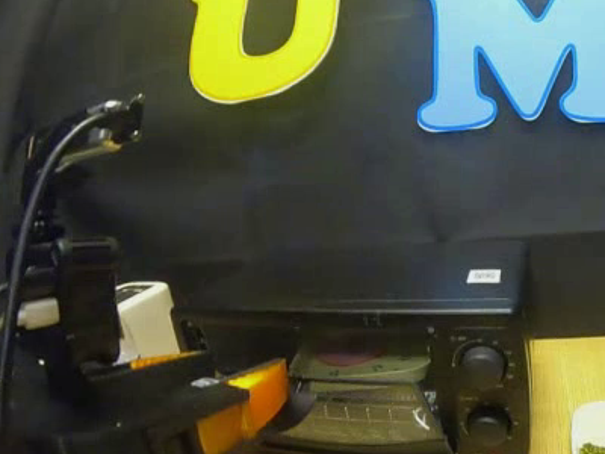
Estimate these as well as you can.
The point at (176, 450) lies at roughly twenty-four centimetres from the camera.
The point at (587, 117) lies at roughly fifty-five centimetres from the camera.
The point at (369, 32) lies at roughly sixty-seven centimetres from the camera.
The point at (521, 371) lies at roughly thirty-two centimetres from the camera.
